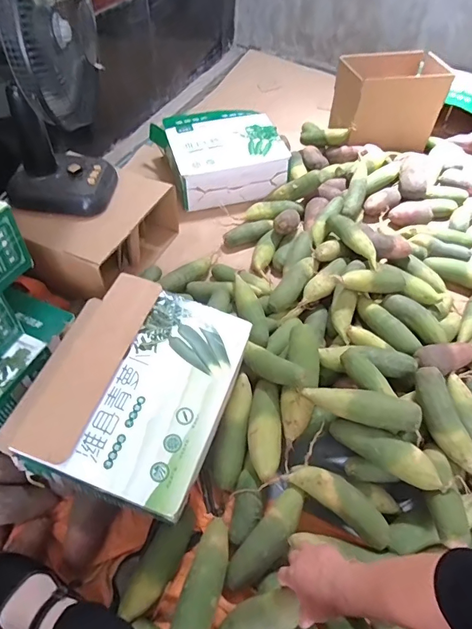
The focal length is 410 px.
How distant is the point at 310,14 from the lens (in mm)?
1947

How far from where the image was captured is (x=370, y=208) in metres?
1.318

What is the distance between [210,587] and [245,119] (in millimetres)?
1361

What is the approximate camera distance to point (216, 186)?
1.288 metres

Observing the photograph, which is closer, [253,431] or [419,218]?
[253,431]

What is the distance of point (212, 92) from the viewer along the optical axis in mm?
1948

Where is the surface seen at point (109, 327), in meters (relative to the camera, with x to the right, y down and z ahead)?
(-0.227, 0.024, 0.730)

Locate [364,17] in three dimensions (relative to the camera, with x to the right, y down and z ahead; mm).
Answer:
(601, -1384, 1889)

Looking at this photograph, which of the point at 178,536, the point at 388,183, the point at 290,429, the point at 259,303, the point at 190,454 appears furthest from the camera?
the point at 388,183

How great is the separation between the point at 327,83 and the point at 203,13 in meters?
0.640

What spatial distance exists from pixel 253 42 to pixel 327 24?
41.1 cm

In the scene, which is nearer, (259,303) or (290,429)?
(290,429)

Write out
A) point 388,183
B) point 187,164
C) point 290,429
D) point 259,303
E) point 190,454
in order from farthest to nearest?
point 388,183, point 187,164, point 259,303, point 290,429, point 190,454

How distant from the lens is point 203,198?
50.88 inches

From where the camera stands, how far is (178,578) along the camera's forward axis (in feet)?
2.243

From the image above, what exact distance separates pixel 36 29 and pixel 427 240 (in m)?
1.081

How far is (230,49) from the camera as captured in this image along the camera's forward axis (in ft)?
7.031

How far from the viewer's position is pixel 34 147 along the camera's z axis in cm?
99.8

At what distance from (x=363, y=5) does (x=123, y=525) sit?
226.6 cm

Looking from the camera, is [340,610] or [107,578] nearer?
[340,610]

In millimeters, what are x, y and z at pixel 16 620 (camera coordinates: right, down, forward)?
(-315, 439, 582)

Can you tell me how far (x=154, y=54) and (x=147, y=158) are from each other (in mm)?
432

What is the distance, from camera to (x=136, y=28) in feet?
4.701
